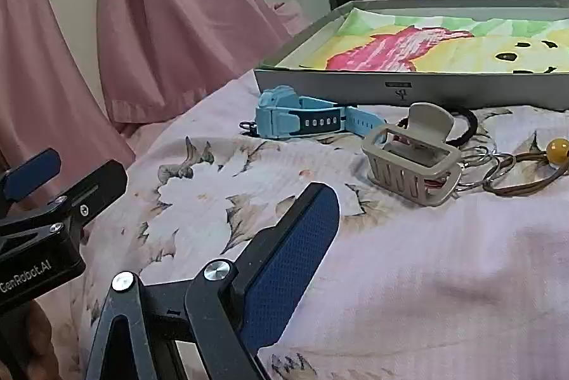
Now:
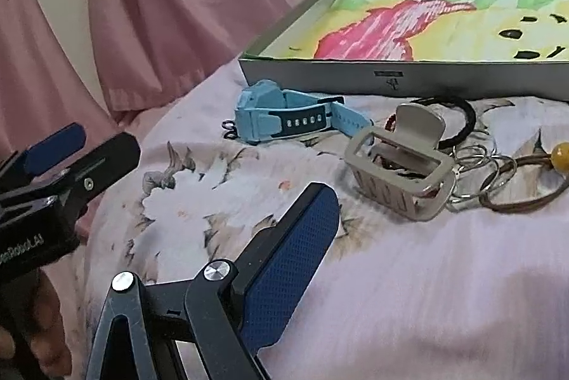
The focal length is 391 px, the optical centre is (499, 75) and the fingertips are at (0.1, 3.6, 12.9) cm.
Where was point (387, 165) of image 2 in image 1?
[400, 156]
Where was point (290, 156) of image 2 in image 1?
[309, 150]
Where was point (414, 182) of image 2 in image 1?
[426, 167]
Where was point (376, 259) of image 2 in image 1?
[392, 233]
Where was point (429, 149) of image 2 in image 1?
[438, 142]
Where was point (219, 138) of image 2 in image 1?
[238, 135]
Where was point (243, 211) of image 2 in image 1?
[266, 193]
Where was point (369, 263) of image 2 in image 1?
[386, 235]
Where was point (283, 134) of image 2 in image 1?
[300, 133]
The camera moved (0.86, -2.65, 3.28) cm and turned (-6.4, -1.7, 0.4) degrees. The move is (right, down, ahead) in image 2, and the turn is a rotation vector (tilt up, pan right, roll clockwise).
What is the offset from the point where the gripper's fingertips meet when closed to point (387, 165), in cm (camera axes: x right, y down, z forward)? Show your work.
Match in image 1: (400, 156)
Lens distortion: small
Without the rotation = (400, 156) rotated by (6.4, 1.7, -0.4) degrees = (414, 112)
Shift in y = 112 - 165 = -53 px
Pixels from centre = 112 - 75 = 37 px
Depth = (focal length * move down - pixels from centre * move ahead) / shift = (391 * (-2.65) - 37 * 3.28) / (-53) = (-1036.15 - 121.36) / (-53) = -1157.51 / (-53) = 21.8 cm
Right of the camera ≈ -6.6 cm
Down from the camera ≈ 5.3 cm
From the fingertips = (right, down, depth) - fingertips = (-6.6, 5.3, 21.8) - (0.1, 3.6, 12.9) = (-6.7, 1.7, 8.9) cm
Is that point where the fingertips would close? no
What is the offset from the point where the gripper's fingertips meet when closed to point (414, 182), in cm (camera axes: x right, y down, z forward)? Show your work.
Match in image 1: (426, 167)
Lens distortion: small
Without the rotation = (426, 167) rotated by (6.4, 1.7, -0.4) degrees = (440, 122)
Shift in y = 122 - 182 = -60 px
Pixels from centre = 122 - 75 = 47 px
Depth = (focal length * move down - pixels from centre * move ahead) / shift = (391 * (-2.65) - 47 * 3.28) / (-60) = (-1036.15 - 154.16) / (-60) = -1190.31 / (-60) = 19.8 cm
Right of the camera ≈ -4.5 cm
Down from the camera ≈ 5.6 cm
From the fingertips = (right, down, depth) - fingertips = (-4.5, 5.6, 19.8) - (0.1, 3.6, 12.9) = (-4.6, 2.0, 6.9) cm
Is that point where the fingertips would close? no
